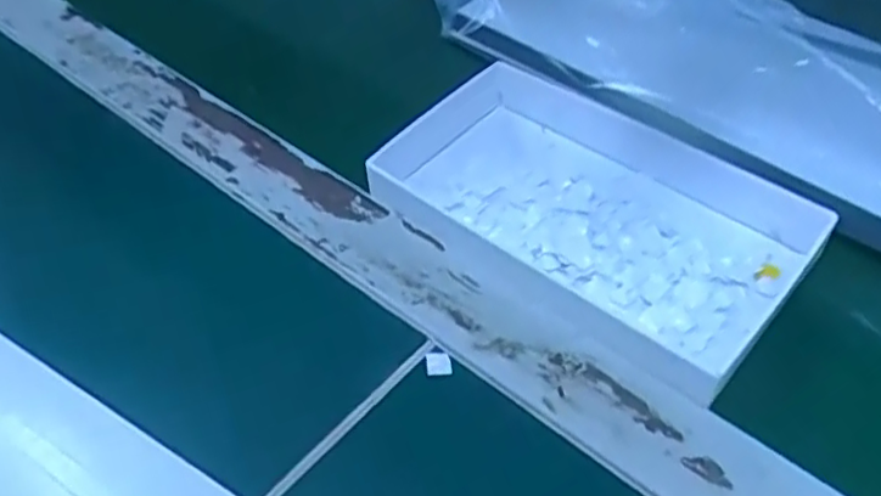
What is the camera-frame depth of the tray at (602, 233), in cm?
33.8
